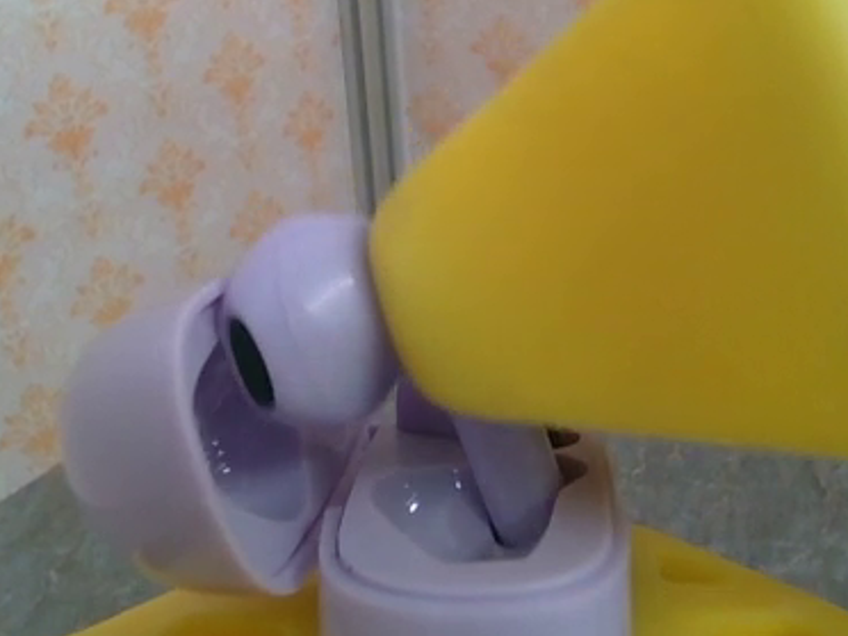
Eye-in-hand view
**Question:** Jaw opening for the lilac earbud seen at <299, 327>? Measure in cm. Format: JSON
**Answer:** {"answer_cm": 1.1}

